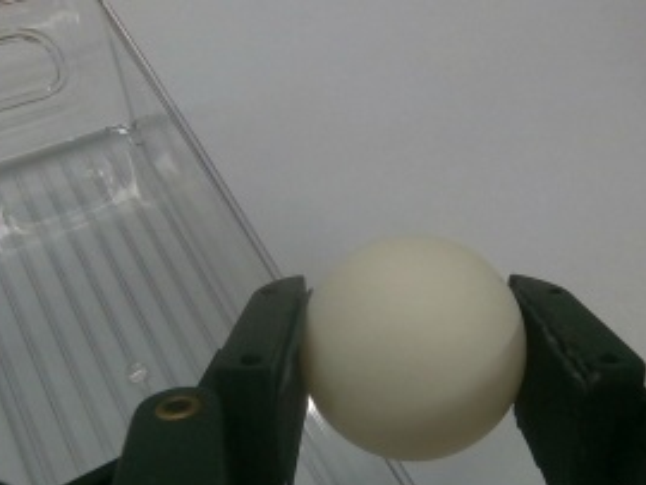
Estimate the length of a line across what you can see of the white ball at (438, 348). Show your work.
True size ≈ 3.3 cm
Edges: (302, 348), (525, 348)
Size in pixels = 525 - 302 = 223 px
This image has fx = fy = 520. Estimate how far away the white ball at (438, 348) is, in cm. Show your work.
Distance from the camera = focal length · true size / size in pixels = 520 · 3.3 / 223 = 7.7 cm
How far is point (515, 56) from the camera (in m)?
0.33
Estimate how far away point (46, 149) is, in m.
0.24
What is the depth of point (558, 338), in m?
0.07
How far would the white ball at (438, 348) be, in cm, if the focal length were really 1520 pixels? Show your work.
Distance from the camera = focal length · true size / size in pixels = 1520 · 3.3 / 223 = 22.5 cm
